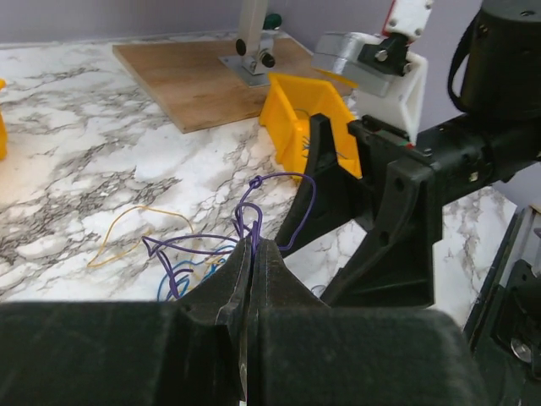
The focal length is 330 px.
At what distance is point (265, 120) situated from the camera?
54.6 centimetres

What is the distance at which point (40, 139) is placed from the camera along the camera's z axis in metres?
0.39

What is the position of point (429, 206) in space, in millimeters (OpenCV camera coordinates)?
(81, 0, 170)

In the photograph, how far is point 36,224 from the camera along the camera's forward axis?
32.3 centimetres

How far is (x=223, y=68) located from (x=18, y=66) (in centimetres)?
31.2

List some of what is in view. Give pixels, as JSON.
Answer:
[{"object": "purple cable", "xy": [259, 215]}]

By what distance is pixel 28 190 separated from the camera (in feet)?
1.13

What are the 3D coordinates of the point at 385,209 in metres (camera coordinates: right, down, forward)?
(0.061, 0.001, 0.181)

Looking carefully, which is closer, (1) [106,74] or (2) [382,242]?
(2) [382,242]

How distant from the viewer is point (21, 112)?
1.334ft

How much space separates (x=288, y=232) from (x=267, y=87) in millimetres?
418

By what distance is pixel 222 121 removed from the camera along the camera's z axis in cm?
51.8

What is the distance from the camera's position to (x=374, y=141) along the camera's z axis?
0.20m

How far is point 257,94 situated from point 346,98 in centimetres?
23.4

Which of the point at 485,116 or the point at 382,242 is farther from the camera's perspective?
the point at 485,116

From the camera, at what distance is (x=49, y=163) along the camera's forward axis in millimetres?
373

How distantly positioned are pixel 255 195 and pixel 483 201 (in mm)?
476

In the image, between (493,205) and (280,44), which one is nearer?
(493,205)
